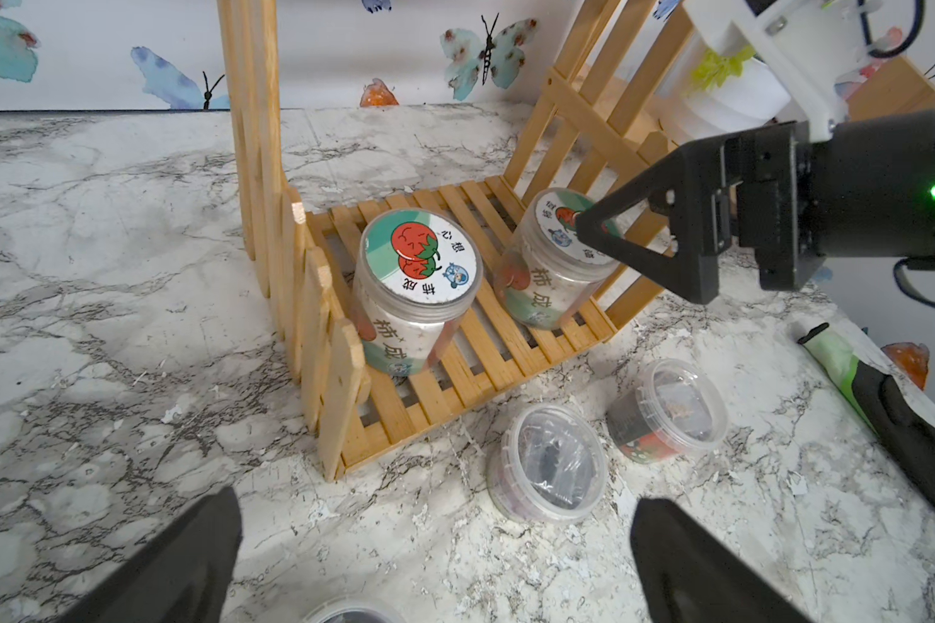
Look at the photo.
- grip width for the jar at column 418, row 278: 0.076 m.
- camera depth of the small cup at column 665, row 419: 0.306 m.
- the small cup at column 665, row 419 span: 0.083 m.
